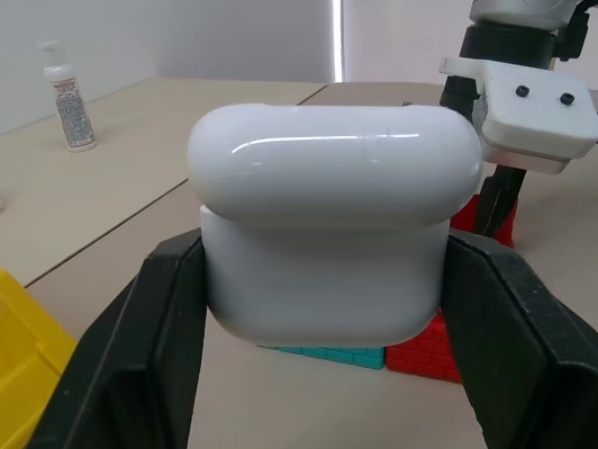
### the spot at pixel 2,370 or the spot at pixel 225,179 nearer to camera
spot at pixel 225,179

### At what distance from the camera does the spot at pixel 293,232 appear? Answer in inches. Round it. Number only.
3

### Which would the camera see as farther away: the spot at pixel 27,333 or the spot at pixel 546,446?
spot at pixel 27,333

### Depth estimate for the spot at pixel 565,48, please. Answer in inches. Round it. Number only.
10

